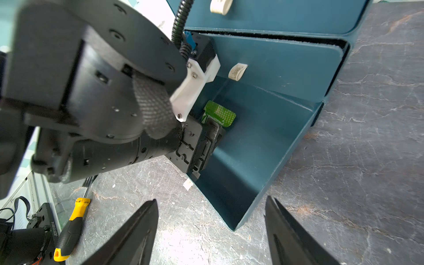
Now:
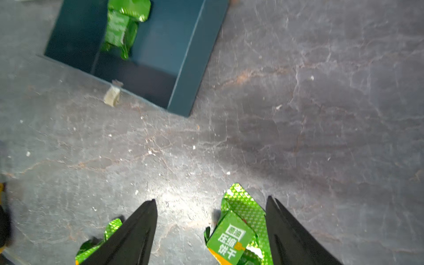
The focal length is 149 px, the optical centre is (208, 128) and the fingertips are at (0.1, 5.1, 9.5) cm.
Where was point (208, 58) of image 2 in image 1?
[275, 178]
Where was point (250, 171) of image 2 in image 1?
out of view
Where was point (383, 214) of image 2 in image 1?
out of view
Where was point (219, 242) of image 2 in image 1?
out of view
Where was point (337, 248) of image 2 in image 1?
out of view
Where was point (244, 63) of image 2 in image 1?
[308, 197]
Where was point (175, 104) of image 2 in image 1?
[238, 223]
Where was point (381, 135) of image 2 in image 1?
out of view
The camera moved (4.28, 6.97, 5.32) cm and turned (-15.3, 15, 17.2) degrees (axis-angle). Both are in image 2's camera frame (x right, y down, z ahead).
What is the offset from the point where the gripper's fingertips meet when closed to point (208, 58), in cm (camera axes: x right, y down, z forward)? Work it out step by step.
Same point in image 1: (275, 178)
Lens distortion: small, but non-square pixels can throw off triangulation
Depth ≈ 19.0 cm
Right of the camera ≈ -0.1 cm
Down from the camera ≈ -8.3 cm
From the fingertips = (right, down, depth) − fingertips = (-0.1, -8.3, 19.0) − (0.1, 5.1, 9.5) = (-0.2, -13.4, 9.5) cm
If I closed now, would that point be between the fingertips? no
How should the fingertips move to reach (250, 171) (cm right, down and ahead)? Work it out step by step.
Same point in image 1: out of view, so can't triangulate
Depth ≈ 17.7 cm
Right of the camera ≈ 5.0 cm
Down from the camera ≈ 4.8 cm
From the fingertips = (right, down, depth) − fingertips = (5.0, 4.8, 17.7) − (0.1, 5.1, 9.5) = (4.9, -0.3, 8.2) cm
If I closed now, would that point be between the fingertips? no
